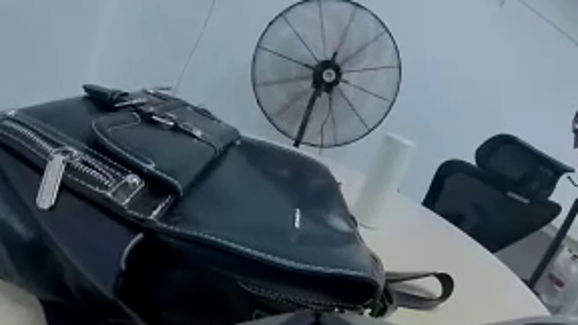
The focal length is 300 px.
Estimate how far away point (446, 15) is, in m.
1.71
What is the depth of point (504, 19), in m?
1.75
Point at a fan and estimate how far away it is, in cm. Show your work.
Location: (328, 61)
Opposite edges: (272, 124), (377, 19)
Size in the image = √((377 - 272)² + (124 - 19)²) = 148 px
True size ≈ 76.9 cm
Distance from the camera = focal length × true size / size in the image = 300 × 76.9 / 148 = 155.9 cm
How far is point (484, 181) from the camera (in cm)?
91.0
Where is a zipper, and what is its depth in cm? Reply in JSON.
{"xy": [109, 177], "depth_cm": 14.9}
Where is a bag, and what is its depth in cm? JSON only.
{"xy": [149, 221], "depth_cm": 14.9}
